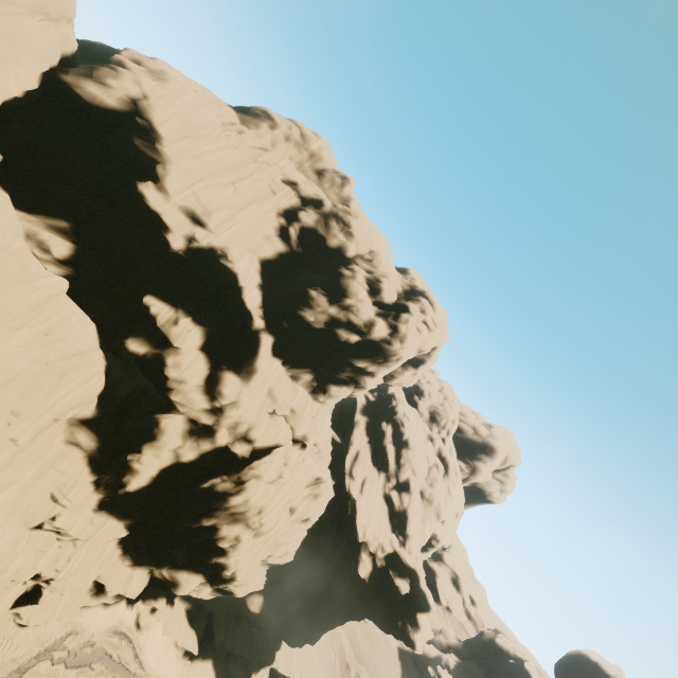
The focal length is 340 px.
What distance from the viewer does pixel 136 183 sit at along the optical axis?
25.2 m

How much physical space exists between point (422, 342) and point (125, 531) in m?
29.2

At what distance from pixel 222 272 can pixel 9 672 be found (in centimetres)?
2613

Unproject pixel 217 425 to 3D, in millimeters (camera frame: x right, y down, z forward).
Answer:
(-8839, 6292, 24703)

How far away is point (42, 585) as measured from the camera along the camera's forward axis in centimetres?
1945

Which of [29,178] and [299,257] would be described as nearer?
[29,178]

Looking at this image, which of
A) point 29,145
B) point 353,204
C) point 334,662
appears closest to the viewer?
point 29,145

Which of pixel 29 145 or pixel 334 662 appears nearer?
pixel 29 145

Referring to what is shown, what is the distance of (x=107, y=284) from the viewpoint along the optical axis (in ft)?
84.6

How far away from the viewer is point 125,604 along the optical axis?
25.9 metres

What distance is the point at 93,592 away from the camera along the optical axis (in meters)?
22.9

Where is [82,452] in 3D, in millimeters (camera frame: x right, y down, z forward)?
(-16376, 7259, 21609)

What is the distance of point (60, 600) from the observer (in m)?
21.5

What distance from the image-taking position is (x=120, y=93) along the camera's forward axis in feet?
79.5

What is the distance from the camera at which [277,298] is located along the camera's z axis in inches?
1165

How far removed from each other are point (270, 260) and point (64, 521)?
77.8 ft

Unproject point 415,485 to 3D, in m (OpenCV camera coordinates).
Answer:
(10.75, 20.53, 47.44)

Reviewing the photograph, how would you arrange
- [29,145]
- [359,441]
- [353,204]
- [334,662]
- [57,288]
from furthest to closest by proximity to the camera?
1. [334,662]
2. [359,441]
3. [353,204]
4. [29,145]
5. [57,288]

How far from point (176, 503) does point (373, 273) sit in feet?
86.5

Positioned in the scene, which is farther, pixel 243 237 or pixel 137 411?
pixel 243 237

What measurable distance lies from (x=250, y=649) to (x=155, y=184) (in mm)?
46781

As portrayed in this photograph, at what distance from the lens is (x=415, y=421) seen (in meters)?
55.6

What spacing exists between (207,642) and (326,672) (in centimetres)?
3013
